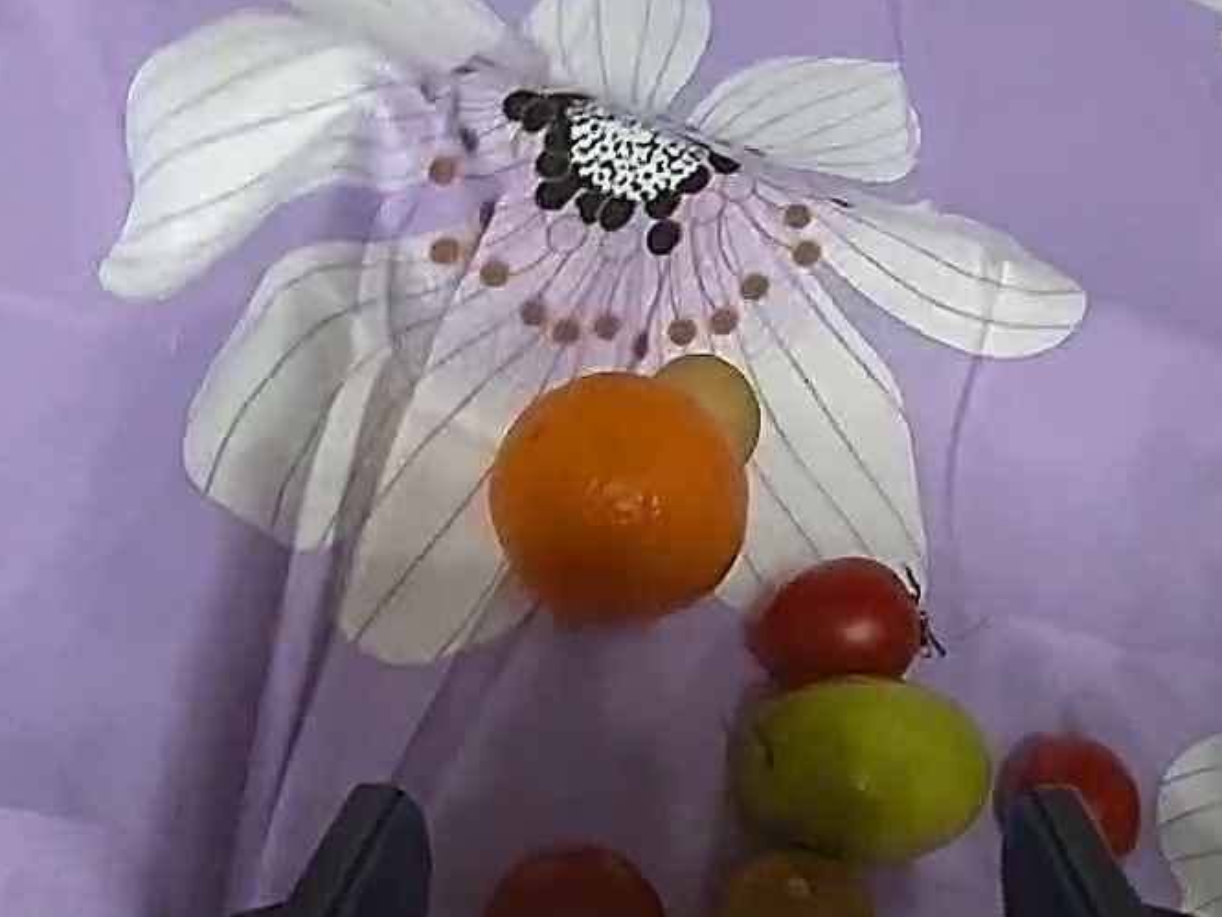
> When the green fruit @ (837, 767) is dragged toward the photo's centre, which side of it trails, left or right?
right
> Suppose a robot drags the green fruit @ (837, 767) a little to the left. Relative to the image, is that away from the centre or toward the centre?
toward the centre
